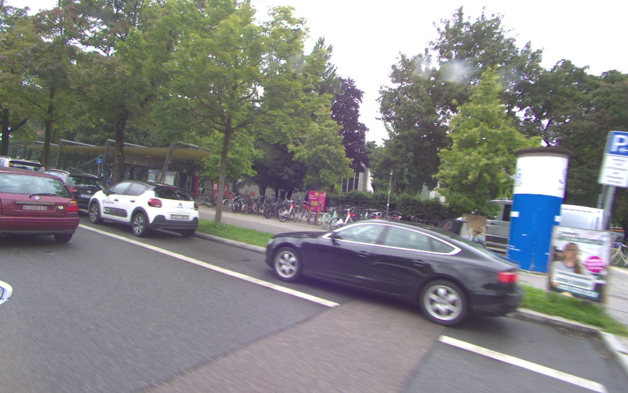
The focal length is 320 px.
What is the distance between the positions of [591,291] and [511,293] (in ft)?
8.26

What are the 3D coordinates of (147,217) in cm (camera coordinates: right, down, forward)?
(-449, 31, 862)

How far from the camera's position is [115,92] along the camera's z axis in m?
12.6

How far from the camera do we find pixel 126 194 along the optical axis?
30.6ft

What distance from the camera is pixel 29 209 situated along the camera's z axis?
5520 mm

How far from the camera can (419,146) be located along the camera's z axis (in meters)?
20.8

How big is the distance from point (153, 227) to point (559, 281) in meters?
9.30

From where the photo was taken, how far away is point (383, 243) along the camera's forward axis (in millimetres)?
5349

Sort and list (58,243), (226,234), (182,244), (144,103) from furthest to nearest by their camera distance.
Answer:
1. (144,103)
2. (226,234)
3. (182,244)
4. (58,243)

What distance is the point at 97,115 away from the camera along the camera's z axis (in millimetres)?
13173

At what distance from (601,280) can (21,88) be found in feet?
79.4

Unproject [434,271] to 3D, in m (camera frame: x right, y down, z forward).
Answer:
(1.77, 0.94, 4.77)

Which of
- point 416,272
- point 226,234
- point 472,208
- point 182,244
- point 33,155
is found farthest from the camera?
point 33,155

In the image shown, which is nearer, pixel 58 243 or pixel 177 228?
pixel 58 243

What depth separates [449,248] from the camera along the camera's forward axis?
16.1ft

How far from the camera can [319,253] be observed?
576 cm

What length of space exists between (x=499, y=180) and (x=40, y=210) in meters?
14.2

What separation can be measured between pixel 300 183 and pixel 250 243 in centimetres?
2008

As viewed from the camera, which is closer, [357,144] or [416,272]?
[416,272]

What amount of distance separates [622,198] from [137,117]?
92.0 feet

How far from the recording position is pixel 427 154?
20952mm

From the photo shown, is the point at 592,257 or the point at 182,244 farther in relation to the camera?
the point at 182,244

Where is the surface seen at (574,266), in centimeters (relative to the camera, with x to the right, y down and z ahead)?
(476, 108, 593)
